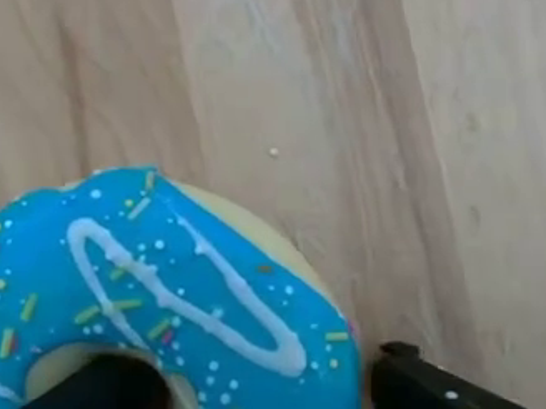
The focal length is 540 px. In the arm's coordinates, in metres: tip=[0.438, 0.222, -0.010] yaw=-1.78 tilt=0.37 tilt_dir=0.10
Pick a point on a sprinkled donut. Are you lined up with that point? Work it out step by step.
Sprinkled donut: at (240, 364)
Going straight down, the gripper lands at: (254, 366)
Error right in the image ≈ -0.001 m
Error up in the image ≈ 0.006 m
Image right, in the arm's axes = (cos(yaw), sin(yaw)) = (cos(-1.78), sin(-1.78)) = (-0.208, -0.978)
Image up, in the arm's axes = (-sin(yaw), cos(yaw)) = (0.978, -0.208)
Move = error right · image right + error up · image up = -0.001 · (-0.208, -0.978) + 0.006 · (0.978, -0.208) = (0.006, 0.000) m
Goal = tip + move = (0.438, 0.222) + (0.006, 0.000) = (0.444, 0.222) m
Distance to move = √(0.006² + 0.000²) = 0.006 m
Lined up (within 0.02 m)? 0.006 < 0.02, so yes
